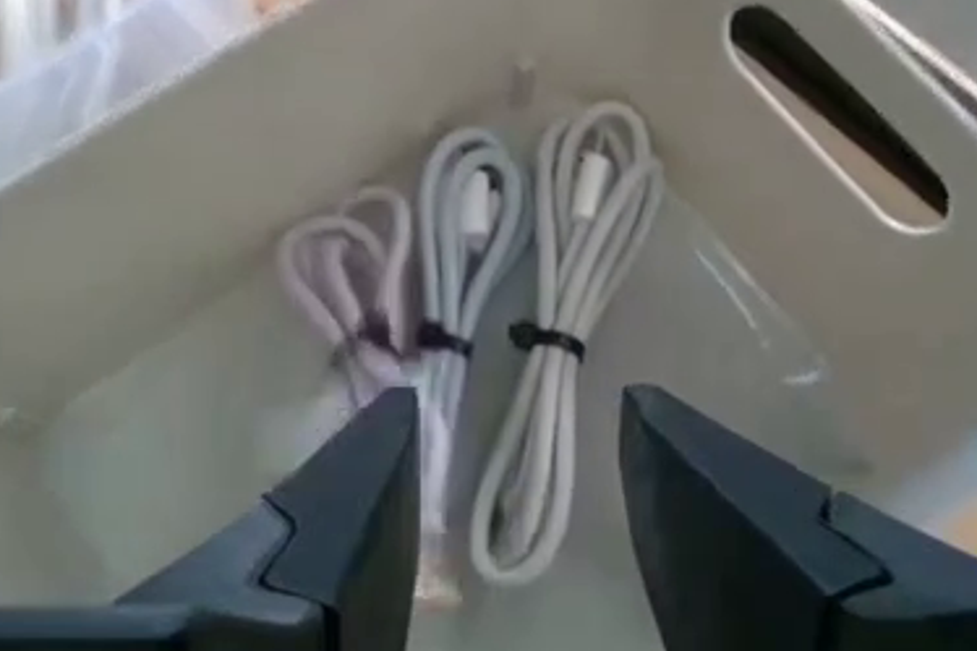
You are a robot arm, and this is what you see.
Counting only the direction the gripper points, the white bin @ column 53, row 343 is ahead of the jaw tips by 60 mm.
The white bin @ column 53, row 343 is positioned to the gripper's left.
